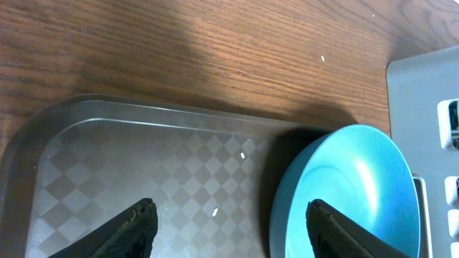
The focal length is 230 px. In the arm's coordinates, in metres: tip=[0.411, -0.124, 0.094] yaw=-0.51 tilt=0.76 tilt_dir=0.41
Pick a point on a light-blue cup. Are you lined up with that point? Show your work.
Light-blue cup: at (348, 171)
Where the gripper would land if lowered vertically: (166, 185)
Gap right in the image ≈ 0.214 m
Gap up in the image ≈ 0.006 m
Image right, in the arm's axes = (cos(yaw), sin(yaw)) = (cos(-0.51), sin(-0.51)) = (0.873, -0.488)
Image up, in the arm's axes = (-sin(yaw), cos(yaw)) = (0.488, 0.873)
Move = gap right × image right + gap up × image up = 0.214 × (0.873, -0.488) + 0.006 × (0.488, 0.873) = (0.190, -0.099) m
New position = tip + move = (0.411, -0.124) + (0.190, -0.099) = (0.601, -0.223) m
Length of the move = √(0.190² + (-0.099)²) = 0.214 m
Lined up (within 0.02 m)? 0.214 ≥ 0.02, so no
